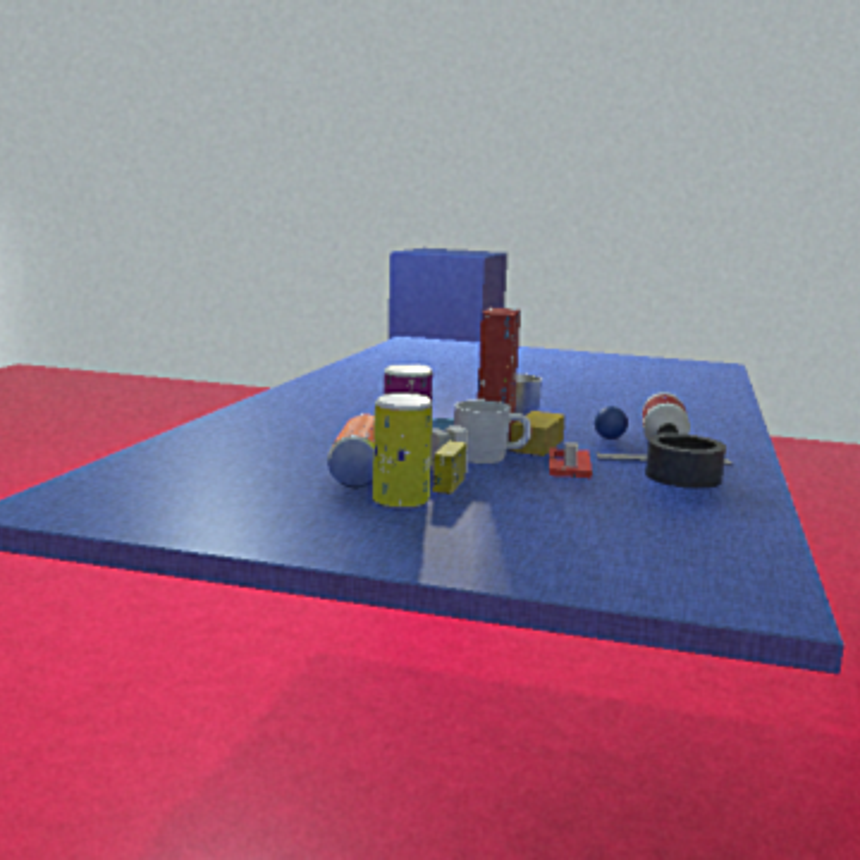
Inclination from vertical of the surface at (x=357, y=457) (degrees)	0 degrees
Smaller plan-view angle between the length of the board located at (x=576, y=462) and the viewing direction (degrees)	7 degrees
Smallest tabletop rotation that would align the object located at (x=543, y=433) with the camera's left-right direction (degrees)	67 degrees
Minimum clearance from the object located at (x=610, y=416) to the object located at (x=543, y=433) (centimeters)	5.0 cm
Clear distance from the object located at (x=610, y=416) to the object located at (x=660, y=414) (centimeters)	2.2 cm
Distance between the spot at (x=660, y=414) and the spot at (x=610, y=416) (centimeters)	7.8 cm
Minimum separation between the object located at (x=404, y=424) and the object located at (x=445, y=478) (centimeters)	2.3 cm
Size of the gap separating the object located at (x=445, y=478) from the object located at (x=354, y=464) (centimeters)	6.3 cm
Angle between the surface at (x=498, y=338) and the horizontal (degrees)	90 degrees
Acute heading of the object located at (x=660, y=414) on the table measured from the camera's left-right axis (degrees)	79 degrees
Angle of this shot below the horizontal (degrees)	14 degrees
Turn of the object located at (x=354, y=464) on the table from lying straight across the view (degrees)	86 degrees
